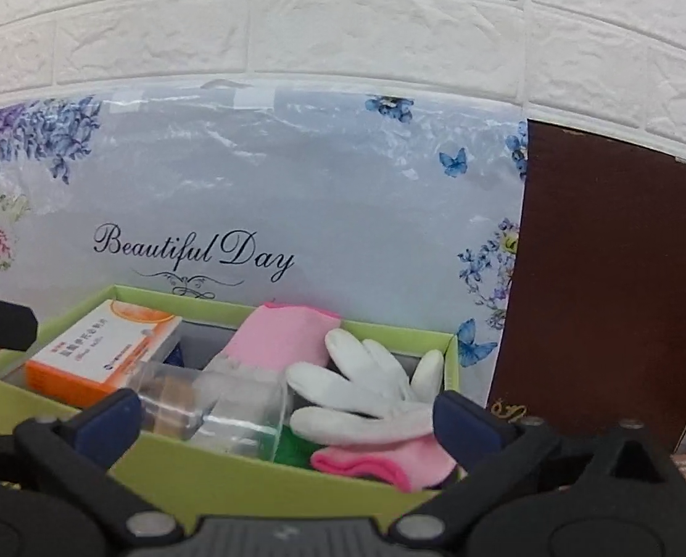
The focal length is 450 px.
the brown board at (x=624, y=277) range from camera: 29.1 cm
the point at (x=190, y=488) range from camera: 19.4 cm
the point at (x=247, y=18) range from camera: 29.9 cm
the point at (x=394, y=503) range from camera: 17.4 cm
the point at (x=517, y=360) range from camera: 32.1 cm
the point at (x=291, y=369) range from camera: 28.0 cm
